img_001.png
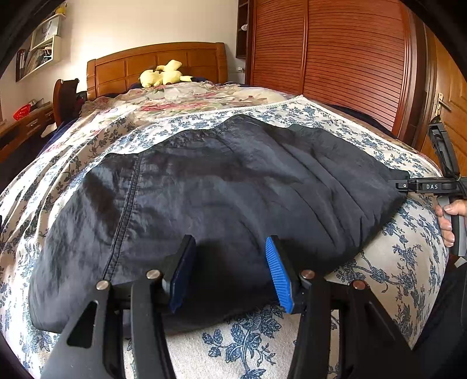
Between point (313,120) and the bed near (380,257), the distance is 568 millimeters.
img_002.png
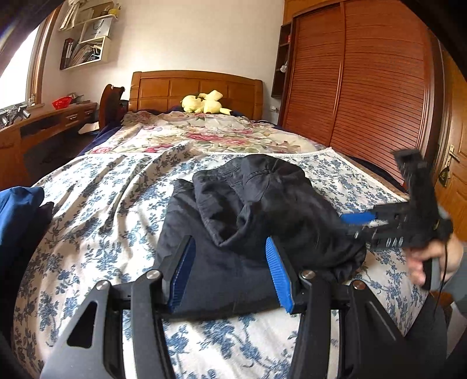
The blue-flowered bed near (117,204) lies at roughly 317 millimeters from the camera.
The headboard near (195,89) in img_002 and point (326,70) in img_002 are 1238 millimeters apart.
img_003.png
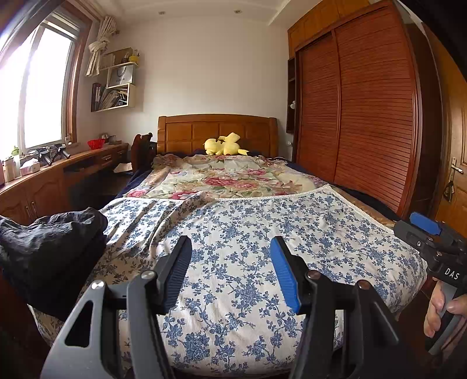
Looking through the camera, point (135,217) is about 662 millimeters away.
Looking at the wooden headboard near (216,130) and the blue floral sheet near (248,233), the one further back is the wooden headboard.
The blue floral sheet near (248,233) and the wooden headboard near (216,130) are 1598 millimeters apart.
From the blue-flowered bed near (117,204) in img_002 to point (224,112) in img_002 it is 1469 millimeters.
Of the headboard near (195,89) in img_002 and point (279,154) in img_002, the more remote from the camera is the headboard near (195,89) in img_002.
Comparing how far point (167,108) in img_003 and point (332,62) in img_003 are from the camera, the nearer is point (332,62) in img_003.
